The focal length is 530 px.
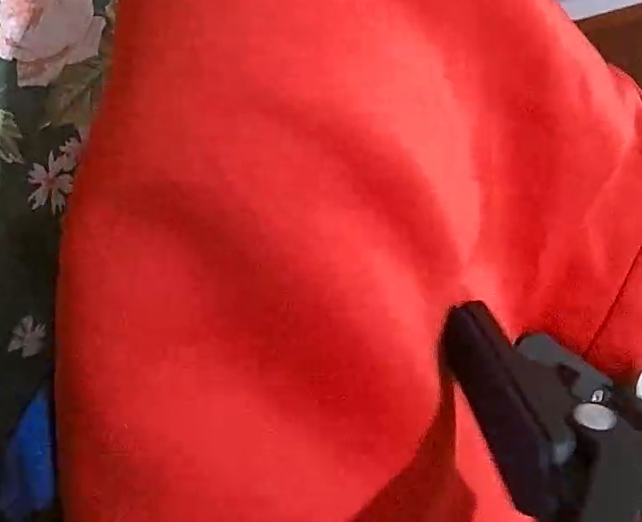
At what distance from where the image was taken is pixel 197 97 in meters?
0.082

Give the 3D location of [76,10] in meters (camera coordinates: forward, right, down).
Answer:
(0.129, -0.072, -0.072)

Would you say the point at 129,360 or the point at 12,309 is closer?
the point at 129,360

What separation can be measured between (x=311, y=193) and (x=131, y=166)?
0.030 m

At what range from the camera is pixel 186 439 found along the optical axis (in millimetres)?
79

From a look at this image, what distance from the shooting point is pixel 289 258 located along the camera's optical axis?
84mm

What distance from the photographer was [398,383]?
9.2 centimetres

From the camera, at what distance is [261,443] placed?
8.3 centimetres

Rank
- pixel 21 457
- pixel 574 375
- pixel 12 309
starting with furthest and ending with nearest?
pixel 574 375 > pixel 12 309 > pixel 21 457

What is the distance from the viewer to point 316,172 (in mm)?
86

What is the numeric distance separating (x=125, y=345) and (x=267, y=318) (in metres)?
0.024

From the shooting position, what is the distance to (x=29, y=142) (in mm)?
122

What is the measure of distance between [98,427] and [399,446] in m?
0.053

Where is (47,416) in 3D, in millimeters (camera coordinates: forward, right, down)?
(83, -48, 30)

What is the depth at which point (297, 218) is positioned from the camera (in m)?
0.084

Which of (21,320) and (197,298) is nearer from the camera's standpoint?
(197,298)

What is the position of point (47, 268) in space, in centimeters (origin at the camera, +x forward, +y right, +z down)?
(12.4, -7.0, 0.4)

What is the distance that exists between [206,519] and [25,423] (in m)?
0.034

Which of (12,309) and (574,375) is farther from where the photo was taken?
(574,375)

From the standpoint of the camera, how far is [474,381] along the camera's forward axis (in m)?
0.098

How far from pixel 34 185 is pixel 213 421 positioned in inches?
3.29

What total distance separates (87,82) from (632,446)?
0.510 feet

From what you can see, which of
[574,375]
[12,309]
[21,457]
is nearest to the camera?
[21,457]
